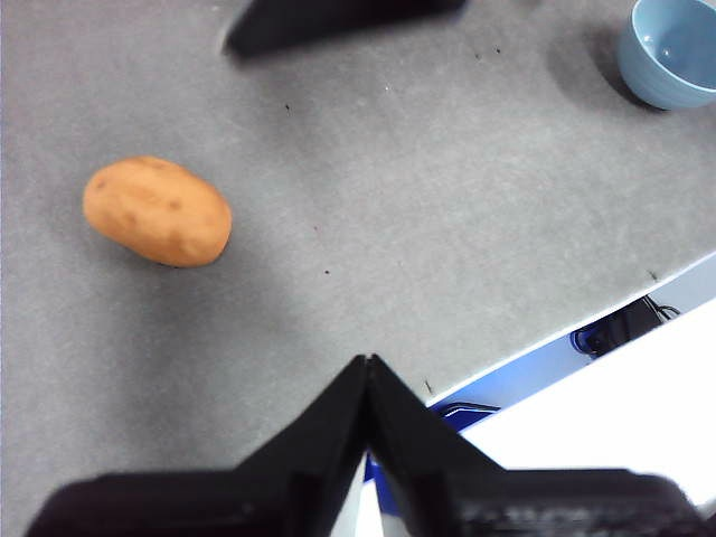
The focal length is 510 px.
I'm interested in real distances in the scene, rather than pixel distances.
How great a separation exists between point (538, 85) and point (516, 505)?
48.9cm

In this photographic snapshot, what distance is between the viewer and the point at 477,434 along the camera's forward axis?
35.1 cm

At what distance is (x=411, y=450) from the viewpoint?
0.275 feet

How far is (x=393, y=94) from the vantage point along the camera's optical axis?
17.29 inches

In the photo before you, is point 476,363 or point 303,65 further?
point 303,65

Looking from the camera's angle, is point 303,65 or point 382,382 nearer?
point 382,382

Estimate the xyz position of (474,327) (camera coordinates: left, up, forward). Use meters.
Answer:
(-0.080, -0.043, 0.375)

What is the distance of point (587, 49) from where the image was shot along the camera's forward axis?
50.6cm

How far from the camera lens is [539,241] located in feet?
1.36

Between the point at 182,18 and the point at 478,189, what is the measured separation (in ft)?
0.93

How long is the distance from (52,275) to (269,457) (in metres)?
0.31

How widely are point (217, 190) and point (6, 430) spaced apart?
0.652 ft

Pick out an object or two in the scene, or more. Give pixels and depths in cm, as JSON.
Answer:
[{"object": "potato", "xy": [158, 212], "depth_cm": 30.9}]

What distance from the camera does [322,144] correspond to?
0.41 meters

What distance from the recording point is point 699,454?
1.220ft

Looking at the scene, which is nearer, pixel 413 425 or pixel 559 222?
pixel 413 425

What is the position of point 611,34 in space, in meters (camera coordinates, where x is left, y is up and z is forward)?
(-0.251, 0.241, 0.522)

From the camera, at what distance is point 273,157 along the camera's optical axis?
39.5 cm
